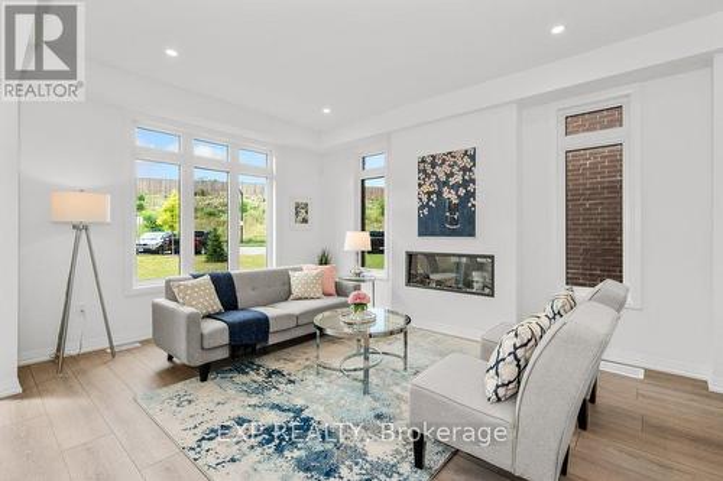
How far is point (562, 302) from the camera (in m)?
2.049
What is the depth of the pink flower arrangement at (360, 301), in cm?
312.5
